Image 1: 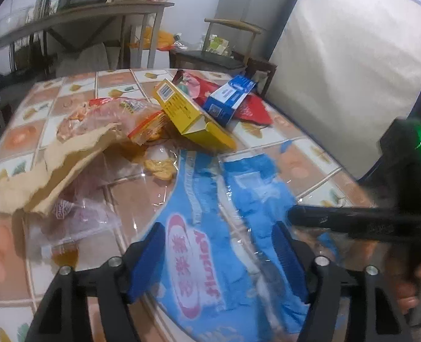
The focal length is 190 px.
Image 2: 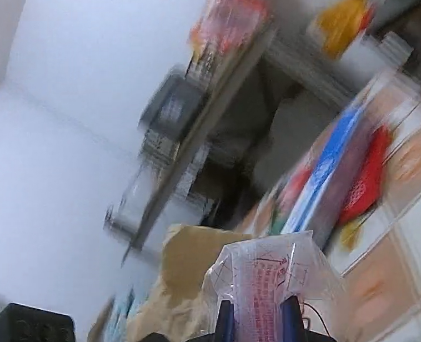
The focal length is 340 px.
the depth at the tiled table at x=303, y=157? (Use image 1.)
300 millimeters

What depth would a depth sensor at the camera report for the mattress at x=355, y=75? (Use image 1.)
1002 millimeters

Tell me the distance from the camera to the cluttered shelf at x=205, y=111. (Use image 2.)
1146 millimeters

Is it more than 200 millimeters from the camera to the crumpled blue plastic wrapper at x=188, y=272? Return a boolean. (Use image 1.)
False

